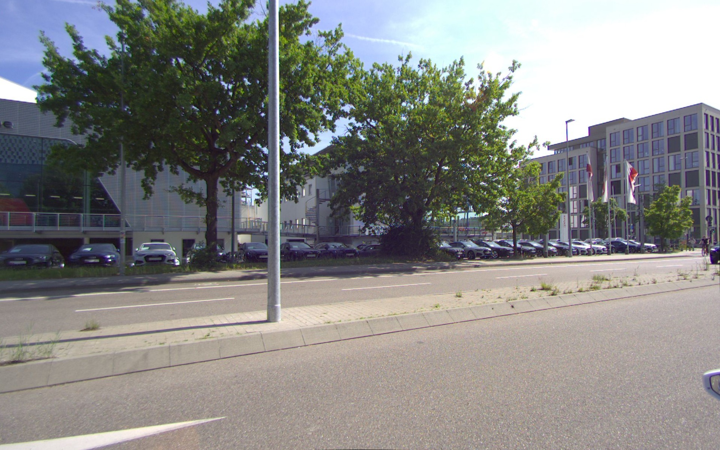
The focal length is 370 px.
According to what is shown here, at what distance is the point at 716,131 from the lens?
246ft

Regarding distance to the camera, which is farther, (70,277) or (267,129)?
(70,277)

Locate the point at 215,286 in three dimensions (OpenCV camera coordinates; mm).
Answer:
(-4320, 1665, 10827)

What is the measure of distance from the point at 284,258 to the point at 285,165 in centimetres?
487

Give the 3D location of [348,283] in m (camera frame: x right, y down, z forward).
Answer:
(-0.45, 1.62, 11.25)

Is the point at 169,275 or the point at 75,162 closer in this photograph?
the point at 169,275

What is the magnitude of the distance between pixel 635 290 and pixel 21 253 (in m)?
22.0

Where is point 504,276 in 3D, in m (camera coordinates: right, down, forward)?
(4.88, 1.61, 12.74)

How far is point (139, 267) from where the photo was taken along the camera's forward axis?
14945mm

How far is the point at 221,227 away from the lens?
33.1m

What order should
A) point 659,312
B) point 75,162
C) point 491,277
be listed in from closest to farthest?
point 659,312 → point 491,277 → point 75,162

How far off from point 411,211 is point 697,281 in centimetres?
1482

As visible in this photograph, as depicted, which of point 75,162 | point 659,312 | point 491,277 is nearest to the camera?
point 659,312

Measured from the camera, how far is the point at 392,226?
23.9m

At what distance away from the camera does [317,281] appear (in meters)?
11.8

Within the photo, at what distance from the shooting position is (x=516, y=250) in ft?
92.5

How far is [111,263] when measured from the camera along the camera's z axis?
16.4 metres

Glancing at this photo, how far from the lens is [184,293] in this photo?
9.41 m

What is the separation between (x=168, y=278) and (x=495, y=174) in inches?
821

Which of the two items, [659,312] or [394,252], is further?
[394,252]

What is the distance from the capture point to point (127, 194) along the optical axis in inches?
1219

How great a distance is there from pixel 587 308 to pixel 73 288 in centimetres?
1315

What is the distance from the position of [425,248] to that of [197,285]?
15.1m
